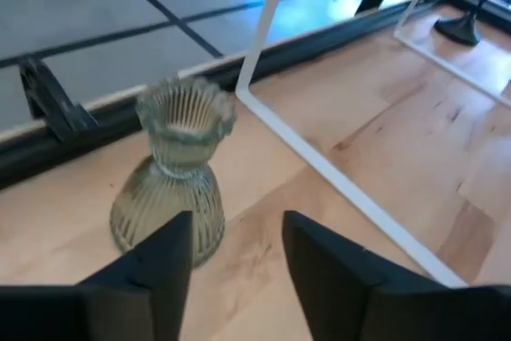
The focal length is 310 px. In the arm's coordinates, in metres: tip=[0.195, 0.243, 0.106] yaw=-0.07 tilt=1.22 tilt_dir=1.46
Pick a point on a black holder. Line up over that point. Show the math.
Black holder: at (70, 121)
Spot straight below the gripper: (217, 330)
Error right in the image ~ -0.099 m
Error up in the image ~ 0.102 m
Image right, in the arm's axes = (cos(yaw), sin(yaw)) = (cos(-0.07), sin(-0.07)) = (0.998, -0.070)
Image up, in the arm's axes = (-sin(yaw), cos(yaw)) = (0.070, 0.998)
Move = error right * image right + error up * image up = -0.099 * (0.998, -0.070) + 0.102 * (0.070, 0.998) = (-0.092, 0.109) m
Goal = tip + move = (0.195, 0.243) + (-0.092, 0.109) = (0.103, 0.352) m
Length of the move = sqrt((-0.092)**2 + 0.109**2) = 0.143 m
Already lined up (within 0.02 m)? 0.143 >= 0.02, so no
